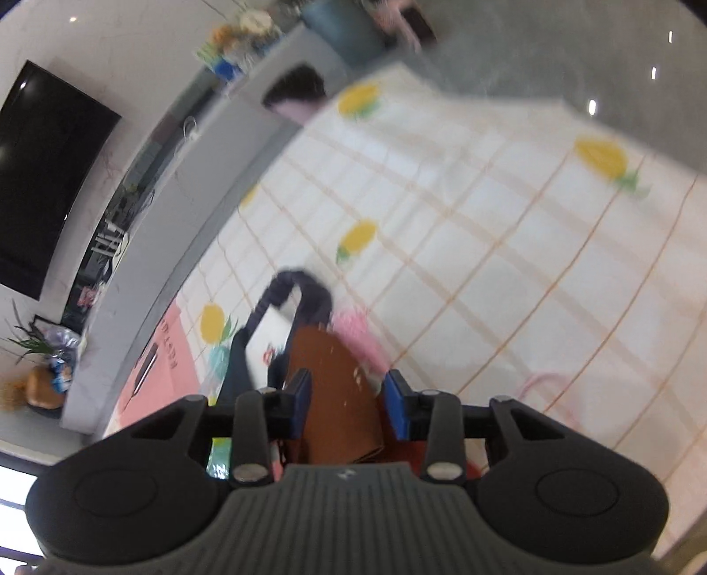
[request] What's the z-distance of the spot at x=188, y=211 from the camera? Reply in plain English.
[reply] In camera coordinates, the spot at x=188, y=211 has a depth of 144.2 centimetres.
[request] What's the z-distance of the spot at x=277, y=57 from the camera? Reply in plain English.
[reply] In camera coordinates, the spot at x=277, y=57 has a depth of 117.2 centimetres.
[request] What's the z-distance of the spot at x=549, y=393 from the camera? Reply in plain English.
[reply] In camera coordinates, the spot at x=549, y=393 has a depth of 15.7 centimetres.
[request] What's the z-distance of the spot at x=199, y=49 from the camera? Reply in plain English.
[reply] In camera coordinates, the spot at x=199, y=49 has a depth of 114.3 centimetres.
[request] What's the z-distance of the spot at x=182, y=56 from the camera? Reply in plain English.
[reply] In camera coordinates, the spot at x=182, y=56 has a depth of 113.4 centimetres.
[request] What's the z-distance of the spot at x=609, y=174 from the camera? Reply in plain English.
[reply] In camera coordinates, the spot at x=609, y=174 has a depth of 17.2 centimetres.
